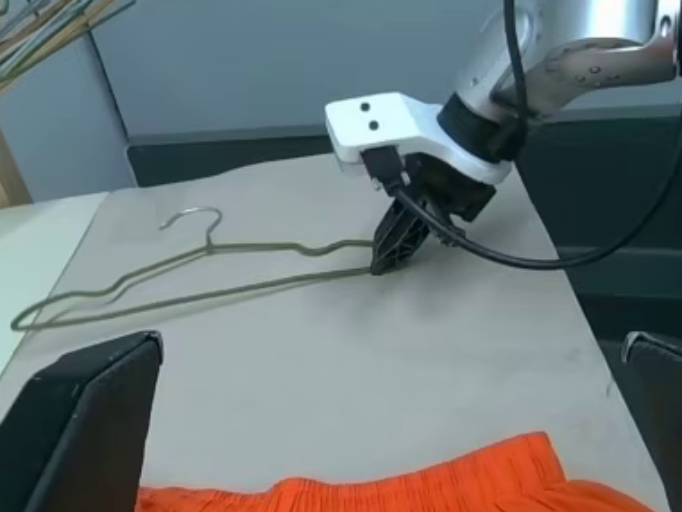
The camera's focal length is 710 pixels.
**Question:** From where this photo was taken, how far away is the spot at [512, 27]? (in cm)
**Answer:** 39.3 cm or so.

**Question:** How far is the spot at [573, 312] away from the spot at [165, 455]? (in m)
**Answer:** Just about 0.252 m.

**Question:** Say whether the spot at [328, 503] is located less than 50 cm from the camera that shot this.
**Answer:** Yes.

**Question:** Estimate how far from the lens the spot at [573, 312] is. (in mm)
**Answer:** Its depth is about 424 mm.

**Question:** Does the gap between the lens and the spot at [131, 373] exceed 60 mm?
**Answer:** Yes.

